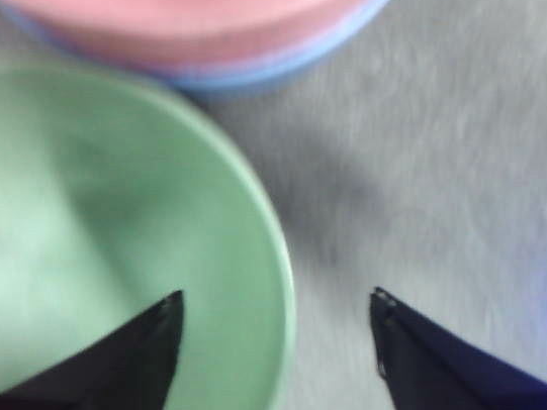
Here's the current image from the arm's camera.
range to the spot at pixel (436, 57):
0.212 meters
nearest pick (the spot at pixel (210, 267), the spot at pixel (376, 326)):
the spot at pixel (376, 326)
depth reading for the spot at pixel (544, 61):
0.211 meters
sensor-to-spot at pixel (111, 226) distance:
0.196 meters
estimated depth of the spot at pixel (120, 258):
0.197 meters
the spot at pixel (32, 361) camera distance:
0.182 meters
